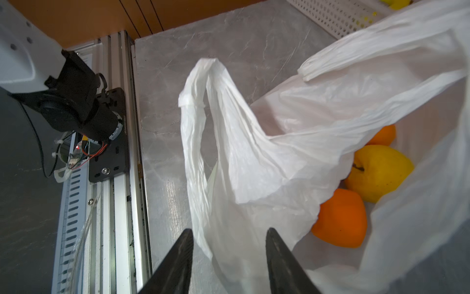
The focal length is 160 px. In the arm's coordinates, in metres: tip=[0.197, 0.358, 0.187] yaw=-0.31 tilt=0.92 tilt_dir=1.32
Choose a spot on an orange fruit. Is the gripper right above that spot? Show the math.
Orange fruit: pixel (340, 227)
Spot straight below the gripper: (237, 230)
Gap right in the picture: about 0.125 m
Gap up in the picture: about 0.003 m
Picture right, in the arm's axes = (cos(yaw), sin(yaw)) = (cos(-0.31), sin(-0.31)) = (0.952, -0.305)
Picture up, in the arm's axes = (-sin(yaw), cos(yaw)) = (0.305, 0.952)
Move = gap right * picture right + gap up * picture up = 0.125 * (0.952, -0.305) + 0.003 * (0.305, 0.952) = (0.120, -0.035) m
Target = tip + move = (0.197, 0.358) + (0.120, -0.035) = (0.317, 0.323) m
Length of the move = sqrt(0.120^2 + (-0.035)^2) = 0.125 m
Lined up (within 0.02 m)? 0.125 >= 0.02, so no
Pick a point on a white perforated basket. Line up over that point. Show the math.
White perforated basket: pixel (341, 16)
Spot straight below the gripper: (237, 230)
Gap right in the picture: about 0.228 m
Gap up in the picture: about 0.368 m
Picture right, in the arm's axes = (cos(yaw), sin(yaw)) = (cos(-0.31), sin(-0.31)) = (0.952, -0.305)
Picture up, in the arm's axes = (-sin(yaw), cos(yaw)) = (0.305, 0.952)
Move = gap right * picture right + gap up * picture up = 0.228 * (0.952, -0.305) + 0.368 * (0.305, 0.952) = (0.329, 0.281) m
Target = tip + move = (0.197, 0.358) + (0.329, 0.281) = (0.526, 0.639) m
Length of the move = sqrt(0.329^2 + 0.281^2) = 0.433 m
Lined up to begin with (within 0.02 m)? 0.433 >= 0.02, so no
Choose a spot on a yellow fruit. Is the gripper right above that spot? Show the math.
Yellow fruit: pixel (381, 168)
Spot straight below the gripper: (237, 230)
Gap right in the picture: about 0.191 m
Gap up in the picture: about 0.068 m
Picture right, in the arm's axes = (cos(yaw), sin(yaw)) = (cos(-0.31), sin(-0.31)) = (0.952, -0.305)
Picture up, in the arm's axes = (-sin(yaw), cos(yaw)) = (0.305, 0.952)
Move = gap right * picture right + gap up * picture up = 0.191 * (0.952, -0.305) + 0.068 * (0.305, 0.952) = (0.203, 0.006) m
Target = tip + move = (0.197, 0.358) + (0.203, 0.006) = (0.400, 0.364) m
Length of the move = sqrt(0.203^2 + 0.006^2) = 0.203 m
Lined up (within 0.02 m)? 0.203 >= 0.02, so no
